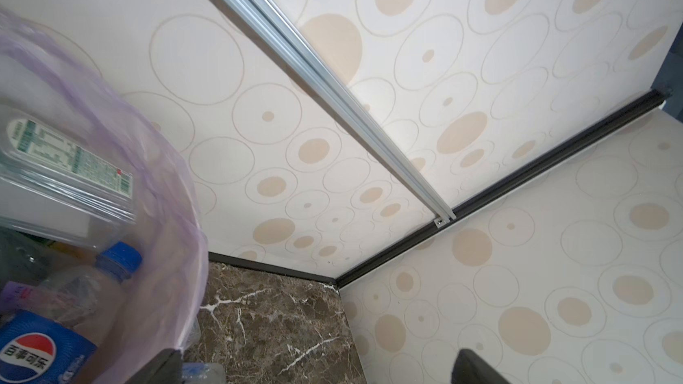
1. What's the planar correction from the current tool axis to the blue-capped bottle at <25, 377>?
18.0 centimetres left, then 7.6 centimetres down
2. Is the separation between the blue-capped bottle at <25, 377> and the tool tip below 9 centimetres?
No
